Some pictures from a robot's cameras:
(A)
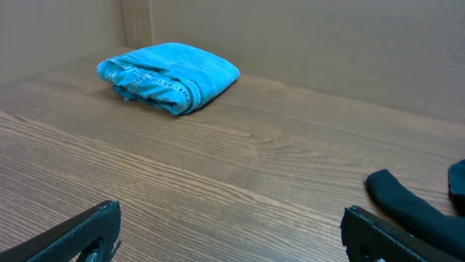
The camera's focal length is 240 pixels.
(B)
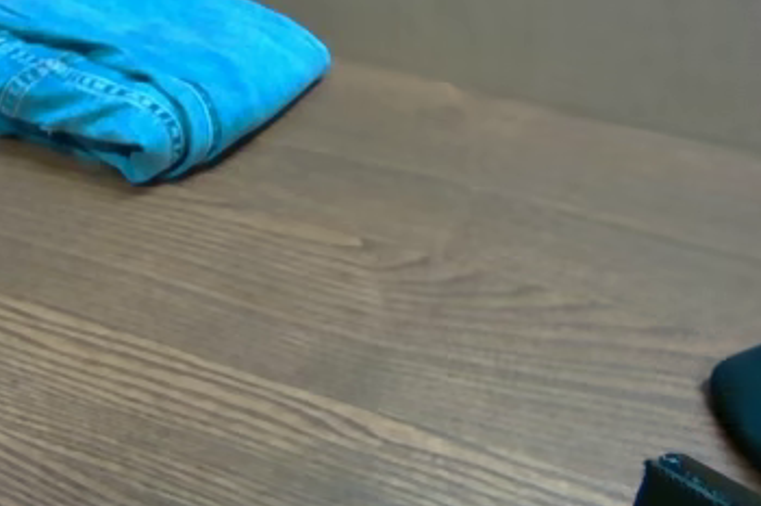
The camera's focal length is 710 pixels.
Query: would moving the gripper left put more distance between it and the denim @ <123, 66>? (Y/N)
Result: N
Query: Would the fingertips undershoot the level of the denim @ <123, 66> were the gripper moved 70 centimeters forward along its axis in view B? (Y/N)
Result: N
